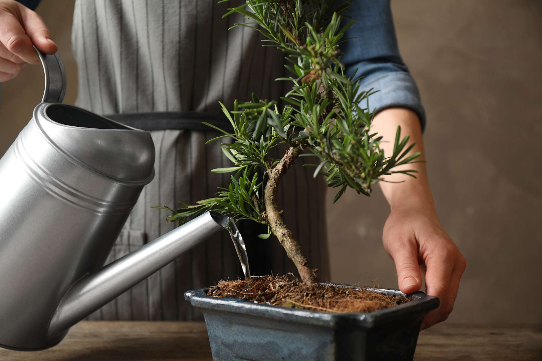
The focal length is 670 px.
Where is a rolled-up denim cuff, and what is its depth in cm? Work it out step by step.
Location: (394, 93)
Edge pixels: (362, 78), (425, 110)
Span in the image = √((425 - 362)² + (110 - 78)²) = 71 px
True span ≈ 9.1 cm
Distance from the camera = focal length · true span / span in the image = 670 · 9.1 / 71 = 85.9 cm
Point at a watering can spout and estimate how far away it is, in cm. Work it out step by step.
Location: (130, 270)
Edge pixels: (47, 330), (223, 215)
Span in the image = √((223 - 47)² + (330 - 215)²) = 210 px
True span ≈ 20.2 cm
Distance from the camera = focal length · true span / span in the image = 670 · 20.2 / 210 = 64.4 cm
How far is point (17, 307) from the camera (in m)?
0.64
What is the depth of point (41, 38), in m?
0.69
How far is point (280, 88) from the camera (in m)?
1.02
